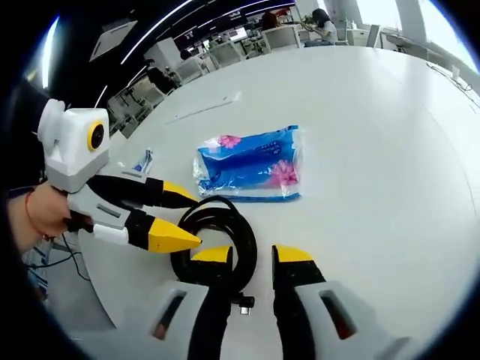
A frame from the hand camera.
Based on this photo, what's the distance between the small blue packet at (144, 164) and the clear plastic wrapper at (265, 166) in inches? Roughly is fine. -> about 14 inches
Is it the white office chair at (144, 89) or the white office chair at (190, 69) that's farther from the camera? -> the white office chair at (144, 89)
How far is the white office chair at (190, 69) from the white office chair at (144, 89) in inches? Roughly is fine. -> about 119 inches
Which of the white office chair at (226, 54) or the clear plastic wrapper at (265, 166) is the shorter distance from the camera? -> the clear plastic wrapper
